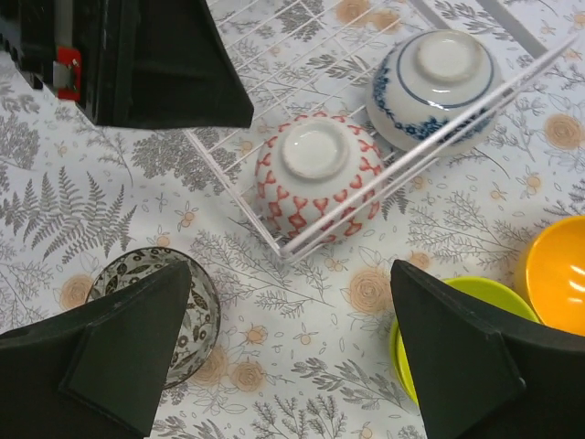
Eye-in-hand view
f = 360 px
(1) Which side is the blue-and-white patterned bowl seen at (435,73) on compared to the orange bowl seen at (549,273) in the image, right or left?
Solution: Left.
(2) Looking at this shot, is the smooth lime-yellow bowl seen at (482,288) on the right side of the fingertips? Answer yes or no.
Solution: Yes.
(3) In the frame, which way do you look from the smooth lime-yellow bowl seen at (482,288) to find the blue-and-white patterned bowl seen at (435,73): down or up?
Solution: Up.
